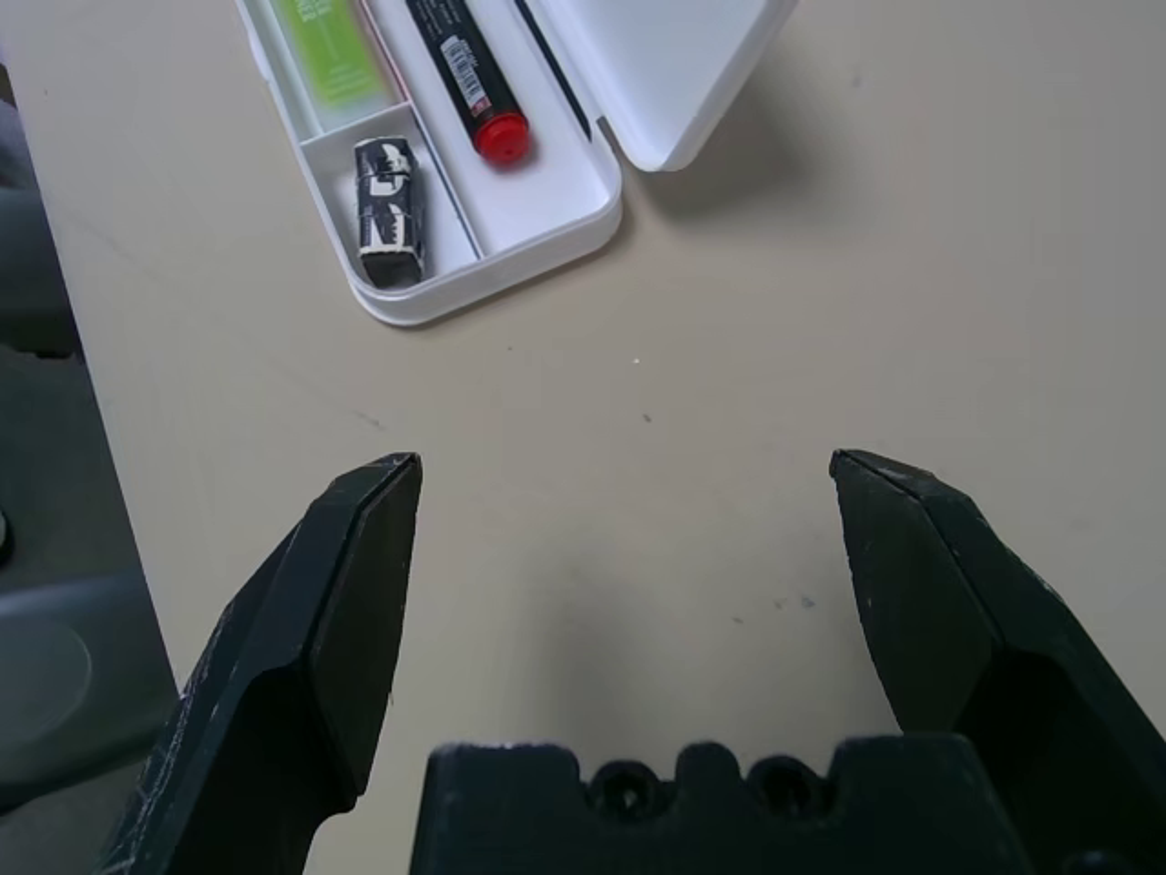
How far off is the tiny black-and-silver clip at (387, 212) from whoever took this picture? 210 mm
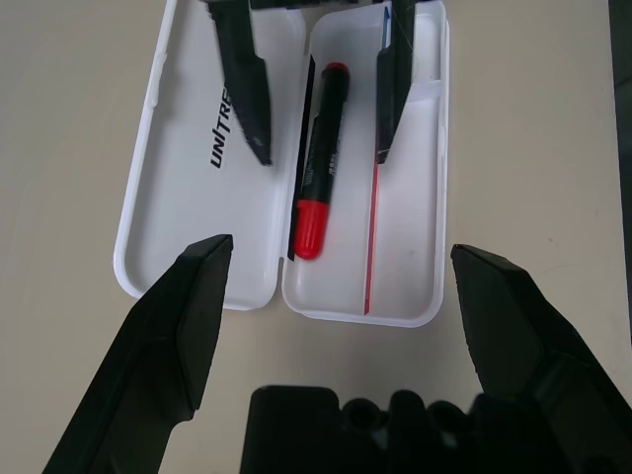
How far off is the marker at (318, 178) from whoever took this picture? 226 mm
